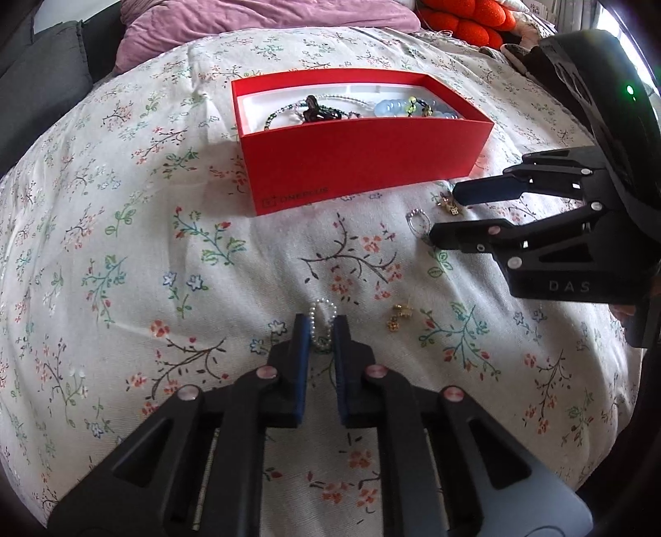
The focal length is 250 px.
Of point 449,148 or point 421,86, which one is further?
point 421,86

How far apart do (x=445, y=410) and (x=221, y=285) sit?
11.3 centimetres

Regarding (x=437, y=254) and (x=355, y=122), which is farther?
(x=437, y=254)

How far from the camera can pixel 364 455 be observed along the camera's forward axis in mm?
84

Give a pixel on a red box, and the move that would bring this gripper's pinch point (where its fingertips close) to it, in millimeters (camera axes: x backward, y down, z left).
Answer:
(364, 165), offset (-13, -92, -27)

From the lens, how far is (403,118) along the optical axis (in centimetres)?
12.0

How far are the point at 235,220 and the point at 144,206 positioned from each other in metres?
0.07

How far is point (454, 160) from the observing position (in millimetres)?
162

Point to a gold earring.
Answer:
[448,204]

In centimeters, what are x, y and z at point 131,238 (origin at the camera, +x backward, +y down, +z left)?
(-13.2, -1.4, 12.3)

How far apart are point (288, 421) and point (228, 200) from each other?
133 mm

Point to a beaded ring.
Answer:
(417, 218)

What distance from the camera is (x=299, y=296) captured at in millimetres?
125

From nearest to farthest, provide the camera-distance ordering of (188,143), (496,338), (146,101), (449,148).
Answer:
(496,338) < (449,148) < (188,143) < (146,101)

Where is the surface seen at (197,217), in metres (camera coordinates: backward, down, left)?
(-0.141, -0.026, 0.074)

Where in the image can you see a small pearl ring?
(321, 326)

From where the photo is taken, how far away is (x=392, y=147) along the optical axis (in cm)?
13.7

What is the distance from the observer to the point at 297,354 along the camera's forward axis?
88 millimetres

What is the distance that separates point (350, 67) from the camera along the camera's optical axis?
27.7cm

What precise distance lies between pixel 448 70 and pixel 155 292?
1.721ft

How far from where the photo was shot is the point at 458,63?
316mm
